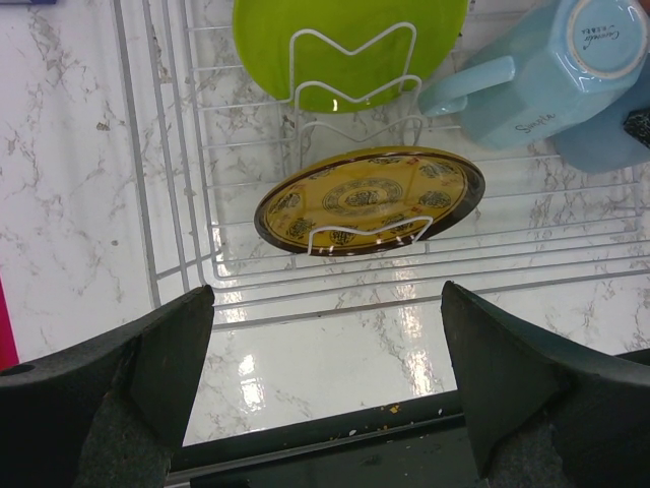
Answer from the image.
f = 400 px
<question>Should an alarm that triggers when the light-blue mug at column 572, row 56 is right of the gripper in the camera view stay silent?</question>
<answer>No.</answer>
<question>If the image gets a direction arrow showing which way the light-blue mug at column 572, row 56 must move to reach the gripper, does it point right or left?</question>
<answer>Left.</answer>
